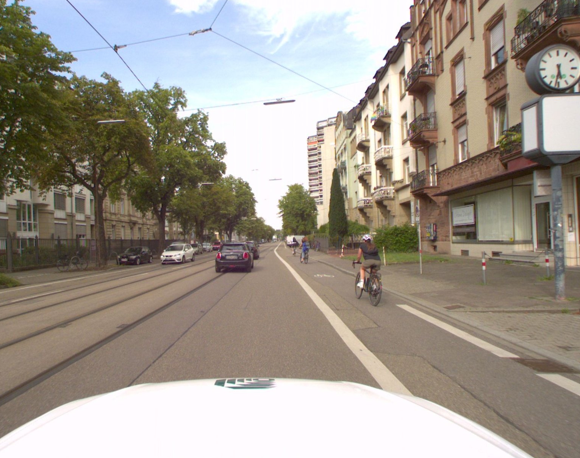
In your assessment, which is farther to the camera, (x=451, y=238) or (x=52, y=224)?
(x=52, y=224)

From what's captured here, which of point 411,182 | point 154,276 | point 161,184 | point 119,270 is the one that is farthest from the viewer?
point 161,184

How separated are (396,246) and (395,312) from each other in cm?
1989

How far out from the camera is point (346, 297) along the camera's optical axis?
32.7 feet

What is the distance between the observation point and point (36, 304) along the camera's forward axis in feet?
28.0

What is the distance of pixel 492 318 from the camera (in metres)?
7.39

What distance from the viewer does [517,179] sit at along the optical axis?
16.9 metres

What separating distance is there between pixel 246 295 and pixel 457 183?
54.5 ft

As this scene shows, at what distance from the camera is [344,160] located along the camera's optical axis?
56.2m

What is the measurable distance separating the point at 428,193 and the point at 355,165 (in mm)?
27401

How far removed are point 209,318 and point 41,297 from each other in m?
6.28

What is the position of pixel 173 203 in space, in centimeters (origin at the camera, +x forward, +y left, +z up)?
(4259, 1414, 297)

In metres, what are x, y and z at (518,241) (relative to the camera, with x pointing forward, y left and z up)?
(17.01, -9.42, -0.56)

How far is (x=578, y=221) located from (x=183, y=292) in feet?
44.5

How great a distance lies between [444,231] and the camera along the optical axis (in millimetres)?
24016

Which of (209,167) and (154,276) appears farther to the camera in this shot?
(209,167)

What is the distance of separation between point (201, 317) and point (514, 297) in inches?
269

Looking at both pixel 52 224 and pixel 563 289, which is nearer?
pixel 563 289

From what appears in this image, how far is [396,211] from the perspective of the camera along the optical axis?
3222cm

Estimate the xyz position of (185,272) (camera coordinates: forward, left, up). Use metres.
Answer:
(17.19, 5.14, -2.09)

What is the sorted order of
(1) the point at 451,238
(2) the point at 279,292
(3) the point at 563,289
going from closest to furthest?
(3) the point at 563,289
(2) the point at 279,292
(1) the point at 451,238

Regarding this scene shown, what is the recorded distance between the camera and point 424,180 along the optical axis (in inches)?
1059

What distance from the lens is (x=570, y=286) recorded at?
31.4 ft
